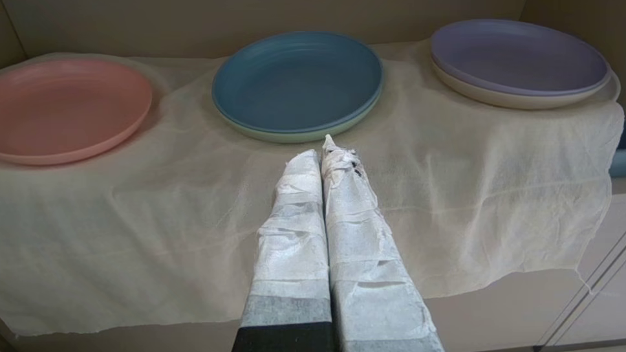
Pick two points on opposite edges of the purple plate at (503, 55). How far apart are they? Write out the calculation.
True span ≈ 19.7 cm
Edges: (431, 47), (609, 69)
Apparent span = √((609 − 431)² + (69 − 47)²) = 179 px
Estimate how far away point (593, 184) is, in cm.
45.8
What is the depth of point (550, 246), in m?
0.507
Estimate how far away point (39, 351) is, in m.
0.564
